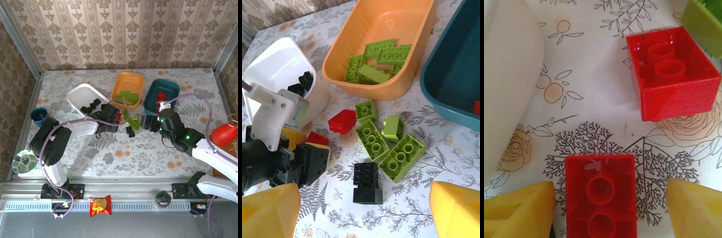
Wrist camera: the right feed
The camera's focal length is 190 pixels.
Say whether the red brick at (600, 183) is located less than 20 cm from the camera that shot this.
yes
How far is the spot at pixel (701, 162) to the red brick at (600, 183)?
5.6 cm
How far does the spot at pixel (580, 86) lie from the point of view of this shot?
11.6 cm
How far back from the lens is the spot at pixel (704, 133)?
10.4 cm
The spot at pixel (554, 87) from the spot at pixel (536, 68), distance?
1.6 cm
Estimate how far from the lens the spot at pixel (554, 87) is.
11.8 cm
Distance of the spot at pixel (612, 126) from the lens?
11.1 cm
distance from camera to the spot at pixel (670, 33)?
10.2 cm
